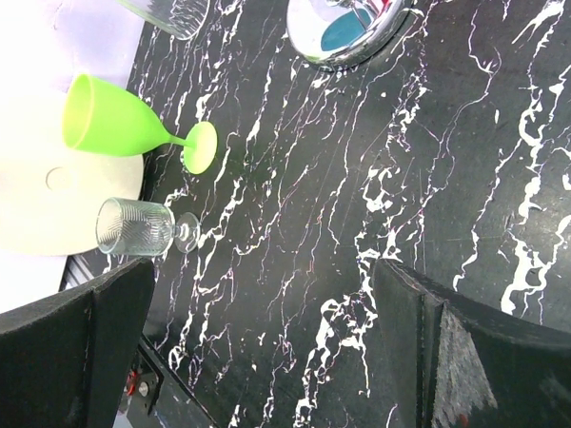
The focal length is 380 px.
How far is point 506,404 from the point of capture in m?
0.066

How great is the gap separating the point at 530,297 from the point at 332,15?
0.306m

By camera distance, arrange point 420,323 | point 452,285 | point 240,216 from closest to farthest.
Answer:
point 420,323 → point 452,285 → point 240,216

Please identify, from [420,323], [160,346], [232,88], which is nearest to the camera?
[420,323]

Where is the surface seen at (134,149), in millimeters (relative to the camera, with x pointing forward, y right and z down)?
(436, -176, -75)

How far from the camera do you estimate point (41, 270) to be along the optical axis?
754mm

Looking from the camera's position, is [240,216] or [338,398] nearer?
[338,398]

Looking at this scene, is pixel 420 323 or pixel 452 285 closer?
pixel 420 323

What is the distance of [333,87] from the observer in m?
0.389

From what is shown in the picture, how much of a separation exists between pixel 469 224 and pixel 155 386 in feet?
1.539

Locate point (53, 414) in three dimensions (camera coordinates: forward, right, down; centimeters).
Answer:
(7.9, -5.0, 4.4)

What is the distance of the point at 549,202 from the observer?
25.7cm

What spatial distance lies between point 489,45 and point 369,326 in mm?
251

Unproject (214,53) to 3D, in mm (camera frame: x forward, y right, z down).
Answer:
(532, -100, -227)

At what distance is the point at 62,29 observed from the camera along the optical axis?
0.630m

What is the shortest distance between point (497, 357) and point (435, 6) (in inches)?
13.60

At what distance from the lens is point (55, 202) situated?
0.506 m

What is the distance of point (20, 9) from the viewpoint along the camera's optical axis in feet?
1.925

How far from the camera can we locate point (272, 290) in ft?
1.343

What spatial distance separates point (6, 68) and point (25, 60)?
32 mm

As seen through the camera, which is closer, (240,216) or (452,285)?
(452,285)

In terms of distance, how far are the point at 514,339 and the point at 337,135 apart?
0.329 metres

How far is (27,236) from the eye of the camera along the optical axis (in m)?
0.491
